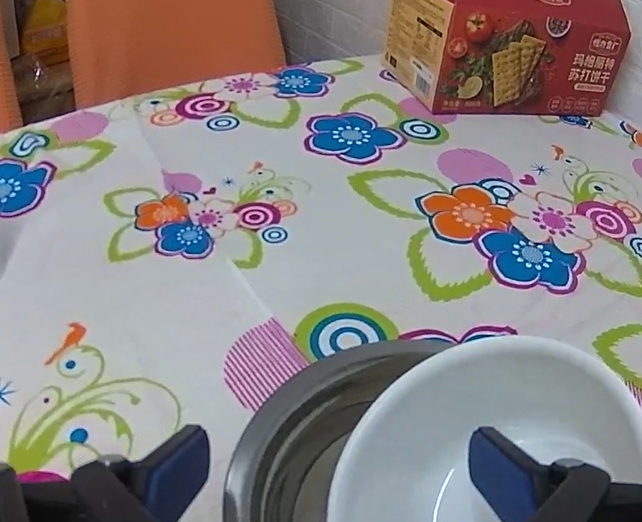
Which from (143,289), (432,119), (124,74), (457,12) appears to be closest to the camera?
(143,289)

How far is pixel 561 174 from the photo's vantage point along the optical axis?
1.389 ft

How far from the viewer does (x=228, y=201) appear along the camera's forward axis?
0.352m

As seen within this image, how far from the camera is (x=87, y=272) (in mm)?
294

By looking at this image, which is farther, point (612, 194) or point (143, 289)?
point (612, 194)

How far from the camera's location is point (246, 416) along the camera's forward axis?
0.234 metres

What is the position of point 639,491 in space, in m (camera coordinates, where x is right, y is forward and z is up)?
(0.061, 0.082, -0.043)

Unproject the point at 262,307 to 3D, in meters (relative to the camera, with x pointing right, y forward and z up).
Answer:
(-0.031, 0.283, -0.025)

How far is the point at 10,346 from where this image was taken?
0.248m

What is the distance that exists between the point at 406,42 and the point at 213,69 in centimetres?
49.3

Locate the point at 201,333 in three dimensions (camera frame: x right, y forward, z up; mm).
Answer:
(-62, 268, -37)

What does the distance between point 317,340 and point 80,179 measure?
0.222 metres

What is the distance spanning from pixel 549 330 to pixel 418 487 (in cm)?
17.8

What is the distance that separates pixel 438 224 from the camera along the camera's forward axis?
352 millimetres

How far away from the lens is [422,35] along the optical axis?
1.507ft

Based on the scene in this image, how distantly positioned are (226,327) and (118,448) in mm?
86

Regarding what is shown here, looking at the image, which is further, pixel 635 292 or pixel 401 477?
pixel 635 292

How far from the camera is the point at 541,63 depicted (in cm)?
46.4

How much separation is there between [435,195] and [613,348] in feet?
0.542

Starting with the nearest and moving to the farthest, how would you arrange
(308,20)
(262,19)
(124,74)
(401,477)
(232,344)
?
(401,477) < (232,344) < (124,74) < (262,19) < (308,20)

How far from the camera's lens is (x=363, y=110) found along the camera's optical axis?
0.467m

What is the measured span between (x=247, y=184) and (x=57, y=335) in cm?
16.8
